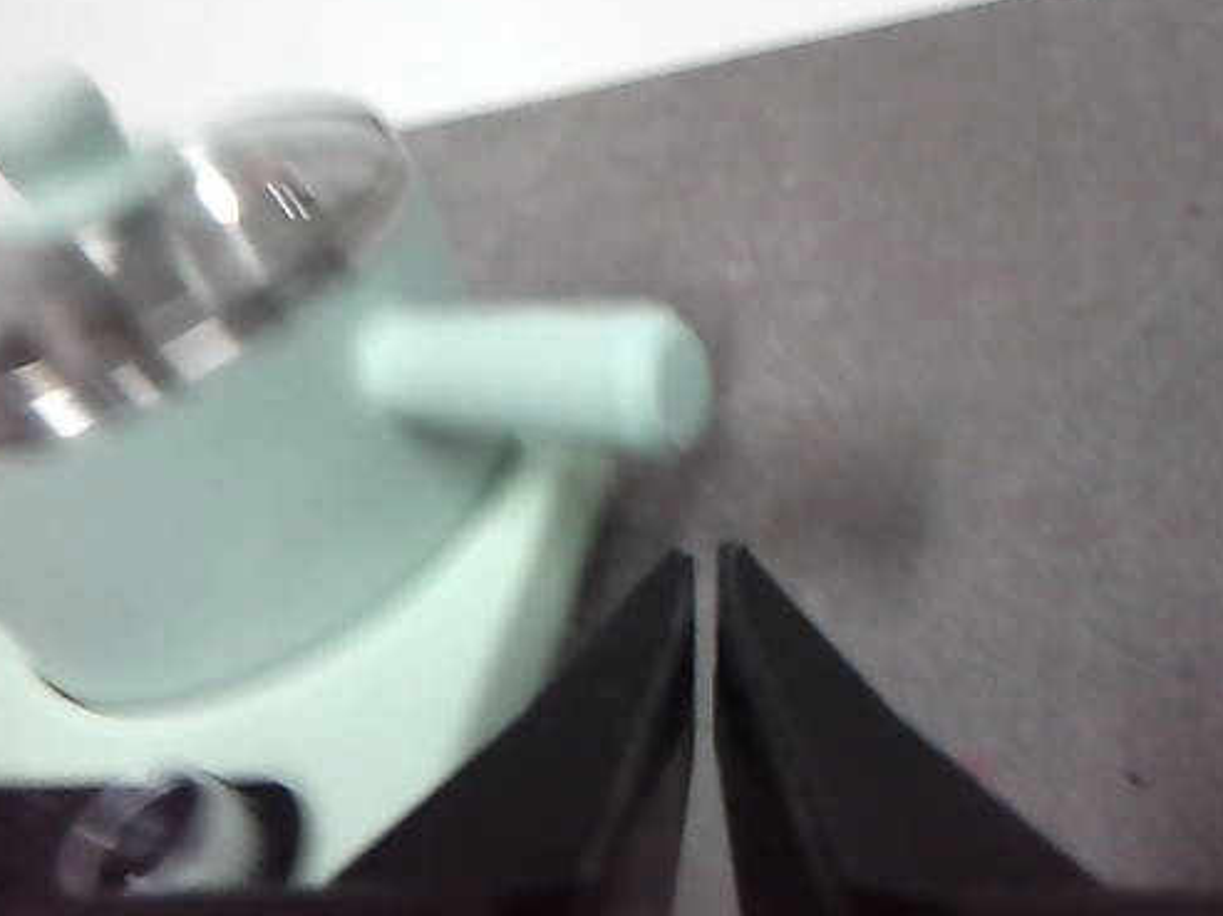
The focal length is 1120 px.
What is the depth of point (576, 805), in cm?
7.4
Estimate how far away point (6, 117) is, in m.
0.273
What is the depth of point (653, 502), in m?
0.381
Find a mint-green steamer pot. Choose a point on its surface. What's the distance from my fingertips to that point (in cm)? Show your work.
Where the fingertips would meet: pixel (708, 585), depth ≈ 12.3 cm
Mint-green steamer pot: pixel (202, 400), depth ≈ 24.9 cm
Forward = object depth - fingertip depth = 24.9 - 12.3 = 12.6 cm
Right of the fingertips ≈ -11.1 cm
Down from the fingertips ≈ -1.1 cm
Straight-line distance = √(forward² + right² + down²) = √(12.6² + (-11.1)² + (-1.1)²) = 16.8 cm
